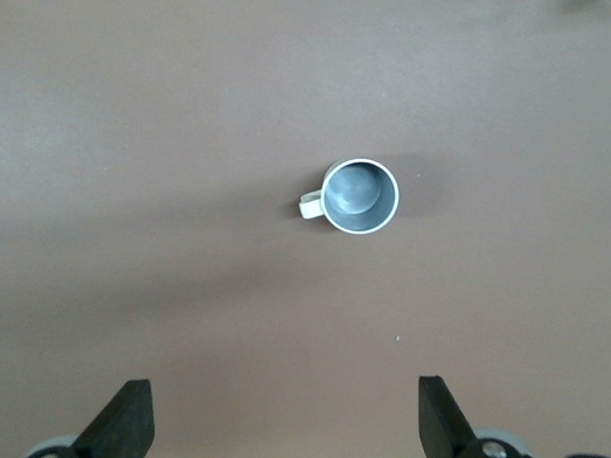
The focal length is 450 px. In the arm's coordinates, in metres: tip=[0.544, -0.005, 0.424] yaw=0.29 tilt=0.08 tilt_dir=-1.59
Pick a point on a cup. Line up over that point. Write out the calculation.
Cup: at (356, 198)
Where the gripper would land: (312, 210)
Gap right in the image ≈ 0.057 m
Gap up in the image ≈ 0.008 m
Image right, in the arm's axes = (cos(yaw), sin(yaw)) = (cos(0.29), sin(0.29)) = (0.958, 0.286)
Image up, in the arm's axes = (-sin(yaw), cos(yaw)) = (-0.286, 0.958)
Move = gap right × image right + gap up × image up = 0.057 × (0.958, 0.286) + 0.008 × (-0.286, 0.958) = (0.052, 0.024) m
New position = tip + move = (0.544, -0.005) + (0.052, 0.024) = (0.596, 0.019) m
Distance to move = √(0.052² + 0.024²) = 0.057 m
Already lined up (within 0.02 m)? 0.057 ≥ 0.02, so no
